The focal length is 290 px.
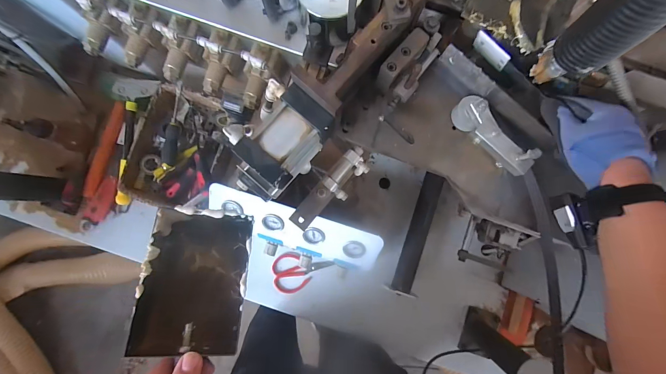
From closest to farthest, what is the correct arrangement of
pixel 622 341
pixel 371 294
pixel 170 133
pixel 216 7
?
pixel 622 341 < pixel 216 7 < pixel 170 133 < pixel 371 294

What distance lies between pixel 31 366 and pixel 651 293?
2016 millimetres

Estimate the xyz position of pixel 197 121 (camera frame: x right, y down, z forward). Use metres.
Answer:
(-0.347, -0.167, 0.740)

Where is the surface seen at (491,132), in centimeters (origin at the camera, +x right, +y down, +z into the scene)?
(22.2, -7.6, 40.7)

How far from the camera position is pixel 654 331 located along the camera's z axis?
9.91 inches

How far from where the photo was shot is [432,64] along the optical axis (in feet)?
1.452

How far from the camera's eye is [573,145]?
34.5 centimetres

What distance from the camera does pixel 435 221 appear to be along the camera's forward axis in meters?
0.768

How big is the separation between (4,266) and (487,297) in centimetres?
187.3

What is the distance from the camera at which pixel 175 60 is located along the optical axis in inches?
19.18

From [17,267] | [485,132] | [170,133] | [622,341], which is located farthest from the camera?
[17,267]

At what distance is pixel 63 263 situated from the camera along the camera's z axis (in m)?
1.375

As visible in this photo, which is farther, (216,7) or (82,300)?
(82,300)

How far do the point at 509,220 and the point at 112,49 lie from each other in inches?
30.73

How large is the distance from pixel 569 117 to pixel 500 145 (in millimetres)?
81

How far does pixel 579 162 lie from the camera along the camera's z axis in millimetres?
340

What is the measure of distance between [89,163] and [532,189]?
0.968m

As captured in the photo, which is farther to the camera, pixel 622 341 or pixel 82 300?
pixel 82 300

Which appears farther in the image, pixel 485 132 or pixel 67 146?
pixel 67 146

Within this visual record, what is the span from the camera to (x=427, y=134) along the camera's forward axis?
1.517ft

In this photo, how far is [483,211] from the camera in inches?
18.13

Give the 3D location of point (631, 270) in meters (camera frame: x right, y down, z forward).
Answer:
(0.284, 0.079, 0.276)

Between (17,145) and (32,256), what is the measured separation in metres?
0.882
